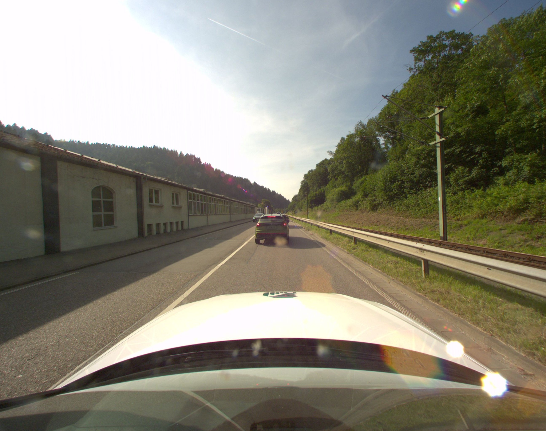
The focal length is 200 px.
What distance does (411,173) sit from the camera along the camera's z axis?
25.4 meters

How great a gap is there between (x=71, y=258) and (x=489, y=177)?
29465mm

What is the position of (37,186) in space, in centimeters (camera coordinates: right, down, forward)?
(-907, -106, 774)

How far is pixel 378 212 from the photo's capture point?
30004 millimetres

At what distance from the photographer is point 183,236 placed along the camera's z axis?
545 inches

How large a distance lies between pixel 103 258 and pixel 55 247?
3.31 metres

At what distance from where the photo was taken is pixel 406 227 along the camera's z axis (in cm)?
1930

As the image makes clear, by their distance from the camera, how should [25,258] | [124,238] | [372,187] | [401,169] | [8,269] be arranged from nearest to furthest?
[8,269] → [25,258] → [124,238] → [401,169] → [372,187]

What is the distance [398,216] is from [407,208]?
5.02ft

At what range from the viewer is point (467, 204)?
677 inches

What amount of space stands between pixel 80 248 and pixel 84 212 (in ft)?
5.31

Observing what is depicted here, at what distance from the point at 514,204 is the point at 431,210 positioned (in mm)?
7113

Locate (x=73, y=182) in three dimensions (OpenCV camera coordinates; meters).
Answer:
(-9.07, -1.41, 9.10)

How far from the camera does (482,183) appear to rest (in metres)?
18.4

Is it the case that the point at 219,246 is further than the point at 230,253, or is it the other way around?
the point at 219,246

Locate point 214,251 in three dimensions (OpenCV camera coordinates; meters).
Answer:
(-2.52, 1.48, 8.21)

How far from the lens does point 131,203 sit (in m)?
12.7

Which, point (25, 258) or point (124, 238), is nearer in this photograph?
point (25, 258)

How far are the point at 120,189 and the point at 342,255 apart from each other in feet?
41.3

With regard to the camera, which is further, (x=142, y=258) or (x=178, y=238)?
(x=178, y=238)

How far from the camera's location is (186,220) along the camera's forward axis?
20064mm

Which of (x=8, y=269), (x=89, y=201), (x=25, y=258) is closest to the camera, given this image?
(x=8, y=269)

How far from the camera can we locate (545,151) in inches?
689
